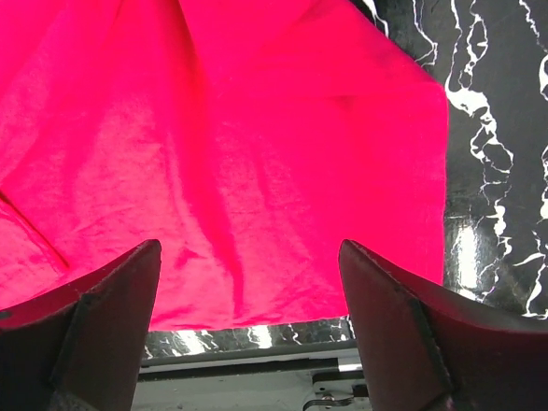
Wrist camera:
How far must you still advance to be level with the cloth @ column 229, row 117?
About 5.1 in, forward only.
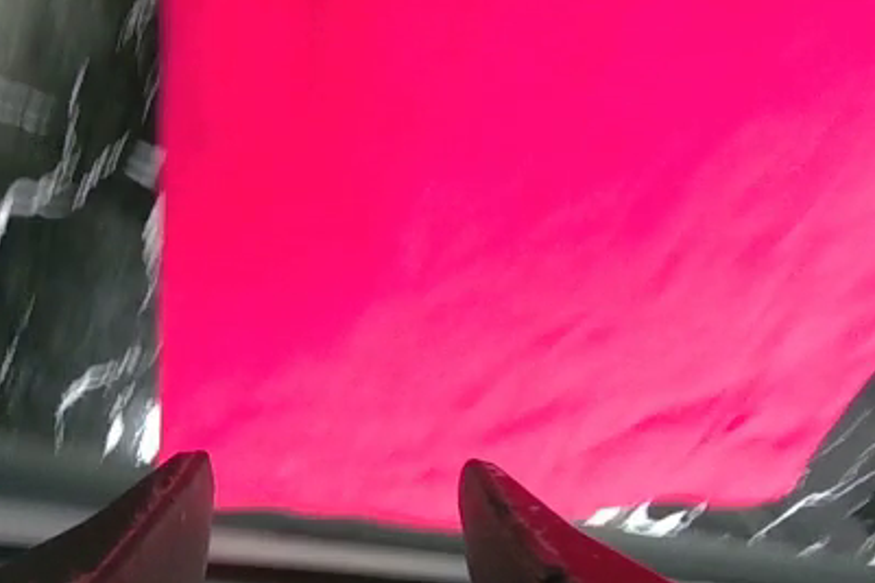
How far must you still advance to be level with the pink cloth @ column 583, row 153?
About 2.8 in, forward only.
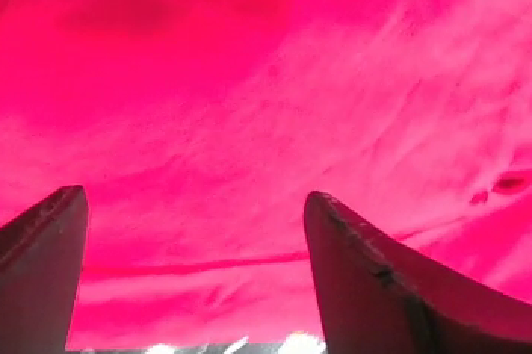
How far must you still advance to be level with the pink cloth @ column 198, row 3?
About 2.1 in, forward only.
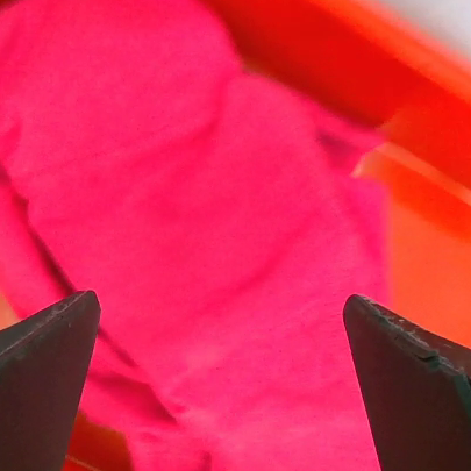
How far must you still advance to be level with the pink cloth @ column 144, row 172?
About 3.5 in, forward only.
